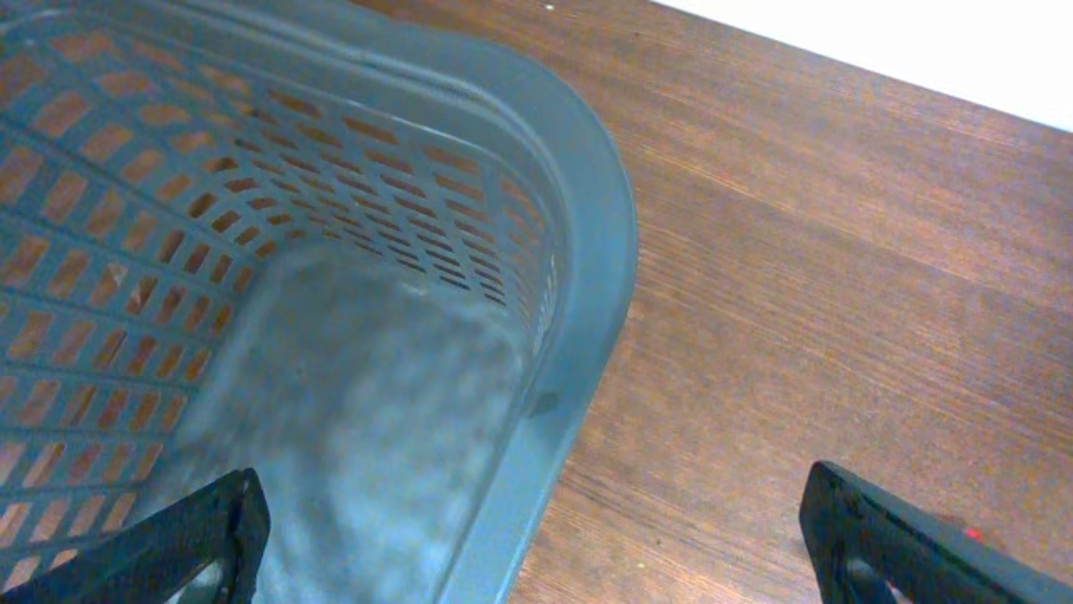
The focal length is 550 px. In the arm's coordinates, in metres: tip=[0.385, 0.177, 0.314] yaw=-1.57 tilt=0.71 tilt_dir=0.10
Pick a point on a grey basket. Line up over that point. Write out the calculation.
Grey basket: pixel (408, 296)
Going straight down, the gripper lands at: (547, 481)
Error right in the picture: about -0.124 m
Error up in the picture: about 0.118 m
Picture right, in the arm's axes = (cos(yaw), sin(yaw)) = (cos(-1.57), sin(-1.57)) = (0.001, -1.000)
Picture up, in the arm's axes = (-sin(yaw), cos(yaw)) = (1.000, 0.001)
Move = error right * picture right + error up * picture up = -0.124 * (0.001, -1.000) + 0.118 * (1.000, 0.001) = (0.118, 0.124) m
Target = tip + move = (0.385, 0.177) + (0.118, 0.124) = (0.503, 0.301) m
Distance to move = sqrt(0.118^2 + 0.124^2) = 0.171 m
Lined up before moving (within 0.02 m)? 0.171 >= 0.02, so no
